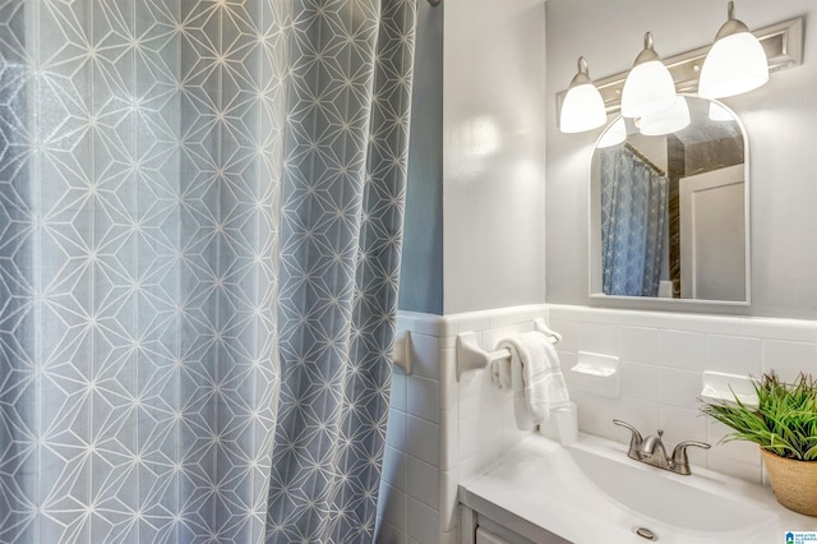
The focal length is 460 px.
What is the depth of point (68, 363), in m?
0.626
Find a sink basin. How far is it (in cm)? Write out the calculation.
Location: (665, 493)
Edges: (568, 450), (765, 524)
Size in pixels = √((765 − 568)² + (524 − 450)²) = 210 px
Actual size ≈ 44.5 cm
Depth = focal length × actual size ÷ size in pixels = 460 × 44.5 ÷ 210 = 97.5 cm
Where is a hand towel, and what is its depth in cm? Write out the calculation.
Location: (535, 378)
Edges: (529, 332), (540, 422)
Size in pixels = √((540 − 529)² + (422 − 332)²) = 91 px
Actual size ≈ 19.5 cm
Depth = focal length × actual size ÷ size in pixels = 460 × 19.5 ÷ 91 = 98.6 cm
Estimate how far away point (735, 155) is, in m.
0.994
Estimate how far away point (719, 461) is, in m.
1.002
